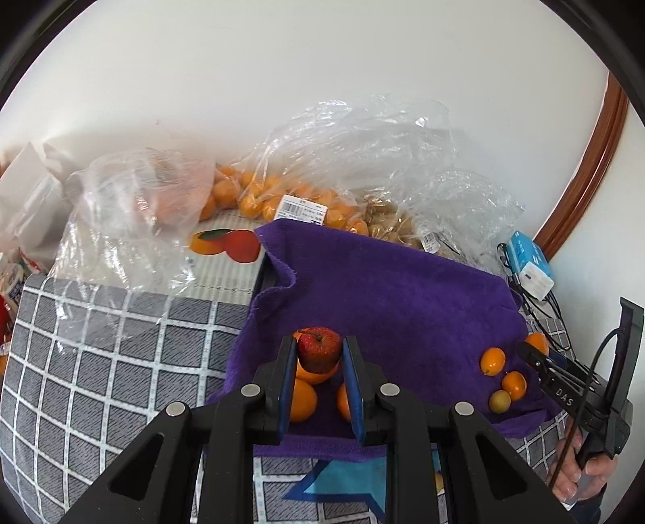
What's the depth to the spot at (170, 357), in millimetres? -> 165 millimetres
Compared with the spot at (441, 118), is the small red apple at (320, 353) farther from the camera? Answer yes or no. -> No
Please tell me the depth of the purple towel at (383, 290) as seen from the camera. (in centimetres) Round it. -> 26 centimetres
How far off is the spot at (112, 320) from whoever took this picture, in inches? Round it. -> 6 inches
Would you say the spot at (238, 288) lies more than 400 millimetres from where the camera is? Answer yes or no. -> No
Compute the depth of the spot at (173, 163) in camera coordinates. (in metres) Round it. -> 0.23 metres
